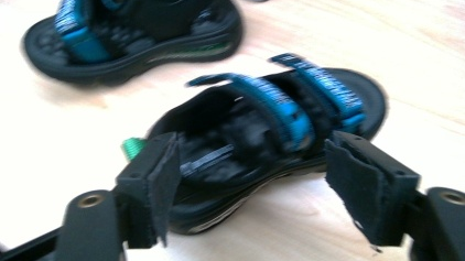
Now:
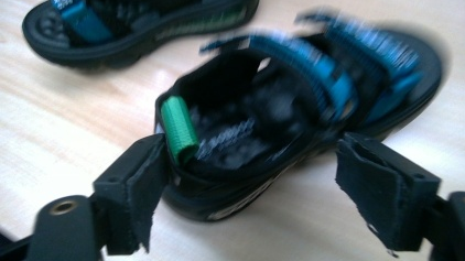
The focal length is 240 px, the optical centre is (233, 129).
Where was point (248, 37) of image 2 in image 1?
[227, 77]
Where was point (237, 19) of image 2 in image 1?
[223, 51]
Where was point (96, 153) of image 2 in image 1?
[84, 164]
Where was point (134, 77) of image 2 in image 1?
[125, 95]
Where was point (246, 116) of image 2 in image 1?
[225, 141]
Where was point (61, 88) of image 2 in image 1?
[53, 100]
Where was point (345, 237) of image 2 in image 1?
[303, 249]
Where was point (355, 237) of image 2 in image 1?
[311, 249]
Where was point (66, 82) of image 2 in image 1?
[59, 94]
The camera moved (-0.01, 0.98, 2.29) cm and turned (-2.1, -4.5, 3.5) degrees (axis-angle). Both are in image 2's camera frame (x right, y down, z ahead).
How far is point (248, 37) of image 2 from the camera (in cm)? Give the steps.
Match in image 1: (227, 77)
Lens distortion: small
Corrected for the turn = (227, 77) rotated by (2.1, 4.5, -3.5) degrees = (242, 68)
Parallax in y = 68 - 37 = 31 px
Pixels from centre = 68 - 129 = -61 px
Depth = (focal length * move down - pixels from centre * move ahead) / parallax = (240 * 0.98 - (-61) * 2.29) / 31 = (235.2 - (-139.69)) / 31 = 374.89 / 31 = 12.1 cm
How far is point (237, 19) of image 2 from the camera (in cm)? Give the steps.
Match in image 1: (223, 51)
Lens distortion: small
Corrected for the turn = (223, 51) rotated by (2.1, 4.5, -3.5) degrees = (237, 41)
Parallax in y = 41 - 19 = 22 px
Pixels from centre = 41 - 129 = -88 px
Depth = (focal length * move down - pixels from centre * move ahead) / parallax = (240 * 0.98 - (-88) * 2.29) / 22 = (235.2 - (-201.52)) / 22 = 436.72 / 22 = 19.9 cm
